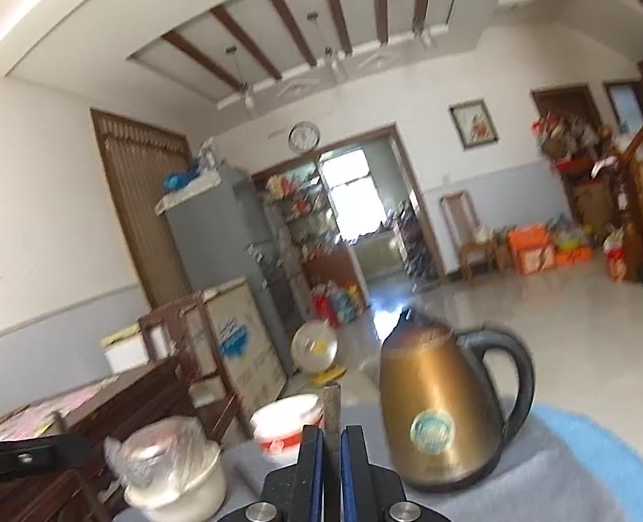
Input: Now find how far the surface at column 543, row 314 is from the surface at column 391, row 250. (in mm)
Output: That's roughly 2571 mm.
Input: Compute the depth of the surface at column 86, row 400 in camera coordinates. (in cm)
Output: Looks like 79.0 cm.
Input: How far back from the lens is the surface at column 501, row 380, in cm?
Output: 186.6 cm or so.
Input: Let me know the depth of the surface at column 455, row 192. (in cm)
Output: It's roughly 441.0 cm from the lens.
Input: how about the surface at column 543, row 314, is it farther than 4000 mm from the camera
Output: No
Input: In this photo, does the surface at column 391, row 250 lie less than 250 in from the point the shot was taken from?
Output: Yes
